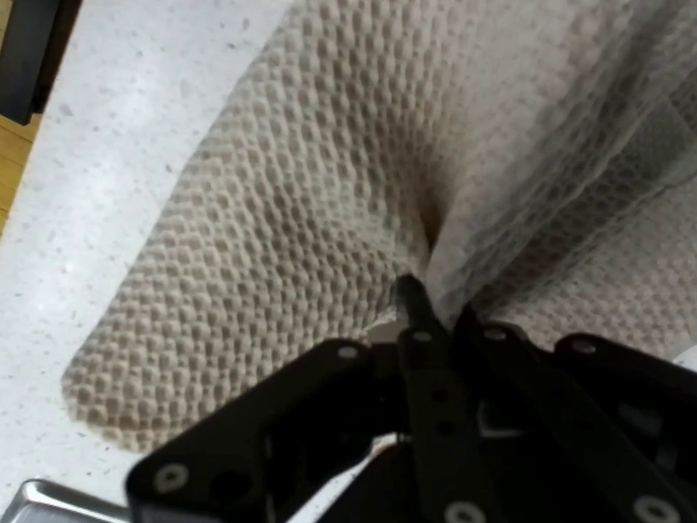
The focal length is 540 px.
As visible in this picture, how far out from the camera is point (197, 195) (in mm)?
155

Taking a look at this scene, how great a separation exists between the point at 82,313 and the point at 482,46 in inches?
6.33

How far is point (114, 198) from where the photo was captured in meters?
0.173

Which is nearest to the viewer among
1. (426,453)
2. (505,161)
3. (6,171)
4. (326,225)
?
(426,453)

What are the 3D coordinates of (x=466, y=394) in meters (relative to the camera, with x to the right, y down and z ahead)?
(0.022, 0.025, 0.100)

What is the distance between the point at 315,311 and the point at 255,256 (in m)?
0.025

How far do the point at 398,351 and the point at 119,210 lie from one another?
107mm

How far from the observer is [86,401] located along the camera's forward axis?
0.156 metres

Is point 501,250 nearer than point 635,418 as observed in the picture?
No

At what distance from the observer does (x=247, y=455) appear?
90 mm

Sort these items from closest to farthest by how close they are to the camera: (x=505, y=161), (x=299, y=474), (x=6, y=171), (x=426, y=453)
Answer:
(x=426, y=453)
(x=299, y=474)
(x=505, y=161)
(x=6, y=171)

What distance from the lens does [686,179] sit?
0.511 feet

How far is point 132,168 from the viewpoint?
0.168 m

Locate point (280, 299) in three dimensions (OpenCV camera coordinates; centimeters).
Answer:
(-2.0, 1.2, 16.0)

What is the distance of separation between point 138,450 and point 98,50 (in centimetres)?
11.7

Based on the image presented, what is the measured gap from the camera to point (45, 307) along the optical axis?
0.632 ft

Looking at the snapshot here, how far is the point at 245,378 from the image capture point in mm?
163

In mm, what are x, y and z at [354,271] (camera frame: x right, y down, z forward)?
(2, 3, 162)

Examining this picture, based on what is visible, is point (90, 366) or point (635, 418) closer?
point (635, 418)

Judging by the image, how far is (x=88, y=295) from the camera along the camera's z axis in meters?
0.190

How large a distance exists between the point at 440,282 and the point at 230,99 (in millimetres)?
79

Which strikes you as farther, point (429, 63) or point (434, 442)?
point (429, 63)

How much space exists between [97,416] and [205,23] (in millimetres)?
117
